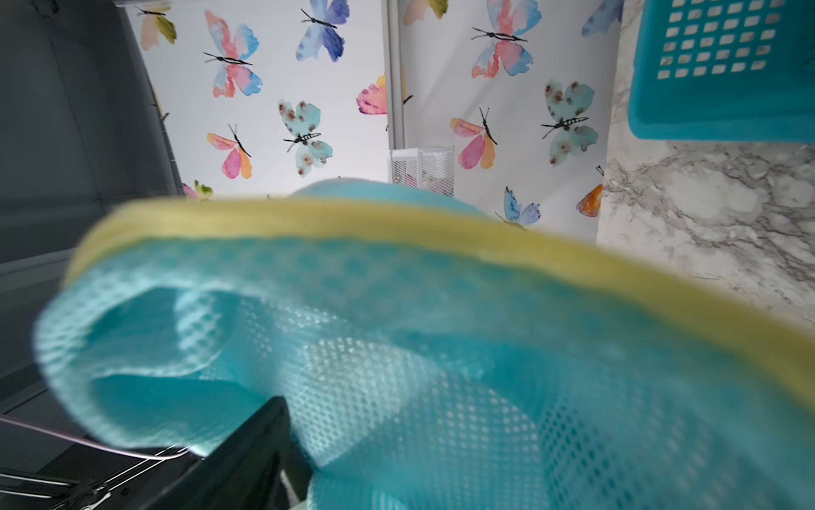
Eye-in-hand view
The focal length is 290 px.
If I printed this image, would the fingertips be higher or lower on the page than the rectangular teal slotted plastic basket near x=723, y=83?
lower
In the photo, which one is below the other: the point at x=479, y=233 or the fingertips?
the fingertips
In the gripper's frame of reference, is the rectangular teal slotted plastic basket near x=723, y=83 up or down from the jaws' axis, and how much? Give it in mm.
101 up
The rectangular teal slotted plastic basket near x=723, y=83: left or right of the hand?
right
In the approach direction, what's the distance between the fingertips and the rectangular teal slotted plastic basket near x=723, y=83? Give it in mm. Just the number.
229
